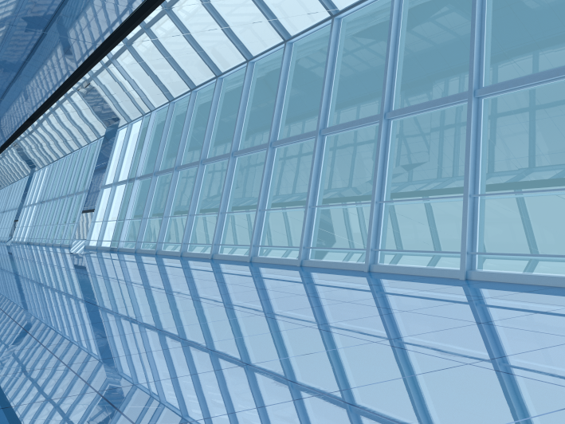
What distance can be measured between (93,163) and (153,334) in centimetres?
2535

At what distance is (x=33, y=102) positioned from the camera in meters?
15.0

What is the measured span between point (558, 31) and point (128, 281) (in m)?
49.9

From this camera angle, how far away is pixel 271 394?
4240 millimetres

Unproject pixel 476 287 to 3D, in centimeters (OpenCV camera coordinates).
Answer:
(208, 73, 814)

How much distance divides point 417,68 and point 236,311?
138ft

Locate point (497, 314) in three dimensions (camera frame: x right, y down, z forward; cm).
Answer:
(177, 77, 634)

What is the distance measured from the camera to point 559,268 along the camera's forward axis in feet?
168

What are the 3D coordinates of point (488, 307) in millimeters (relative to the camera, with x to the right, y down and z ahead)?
(1815, 767, 6741)

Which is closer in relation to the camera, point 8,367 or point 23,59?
point 8,367

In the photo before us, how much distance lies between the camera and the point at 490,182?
4914 cm

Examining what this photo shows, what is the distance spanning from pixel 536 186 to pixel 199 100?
1014 inches

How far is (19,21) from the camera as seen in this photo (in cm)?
934

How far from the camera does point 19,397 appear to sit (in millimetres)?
4549

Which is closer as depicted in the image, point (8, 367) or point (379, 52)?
point (8, 367)

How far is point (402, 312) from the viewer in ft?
22.2

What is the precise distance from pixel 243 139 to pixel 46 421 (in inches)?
1339

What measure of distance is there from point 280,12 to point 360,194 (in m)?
31.2

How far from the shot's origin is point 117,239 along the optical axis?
40556mm

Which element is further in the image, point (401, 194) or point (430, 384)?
point (401, 194)

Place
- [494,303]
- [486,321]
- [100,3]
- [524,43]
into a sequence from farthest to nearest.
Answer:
[524,43], [100,3], [494,303], [486,321]

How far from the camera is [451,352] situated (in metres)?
5.00

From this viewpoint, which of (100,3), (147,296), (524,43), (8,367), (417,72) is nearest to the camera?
(8,367)
